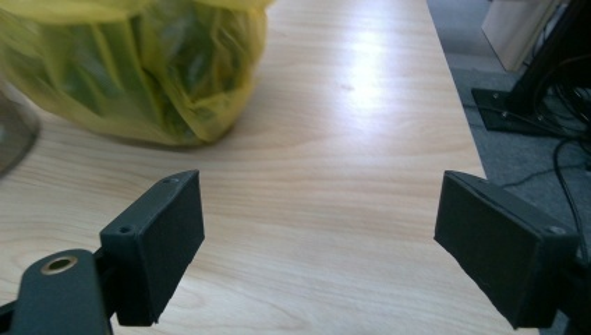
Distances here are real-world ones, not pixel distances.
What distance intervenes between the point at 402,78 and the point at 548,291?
243mm

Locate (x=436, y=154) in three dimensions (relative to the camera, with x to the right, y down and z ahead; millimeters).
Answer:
(99, -10, 209)

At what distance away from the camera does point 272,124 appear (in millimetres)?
230

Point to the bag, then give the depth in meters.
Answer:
[138, 69], 0.147 meters

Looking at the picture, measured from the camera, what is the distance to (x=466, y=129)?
228mm

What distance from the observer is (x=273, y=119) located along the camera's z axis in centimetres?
23.6

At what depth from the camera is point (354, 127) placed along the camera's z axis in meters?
0.229

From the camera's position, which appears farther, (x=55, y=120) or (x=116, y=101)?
(x=55, y=120)

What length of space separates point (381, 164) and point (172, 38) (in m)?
0.144

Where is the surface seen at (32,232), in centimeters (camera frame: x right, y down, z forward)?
(-14.5, 3.6, 16.7)

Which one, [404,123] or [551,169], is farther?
[551,169]

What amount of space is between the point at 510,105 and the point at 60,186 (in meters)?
1.497

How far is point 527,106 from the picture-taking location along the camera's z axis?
3.934ft

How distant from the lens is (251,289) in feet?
0.478

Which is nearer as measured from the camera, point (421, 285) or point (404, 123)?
point (421, 285)

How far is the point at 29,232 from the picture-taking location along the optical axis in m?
0.167

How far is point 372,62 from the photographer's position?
0.298m

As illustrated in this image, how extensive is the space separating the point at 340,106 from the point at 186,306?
0.588 feet
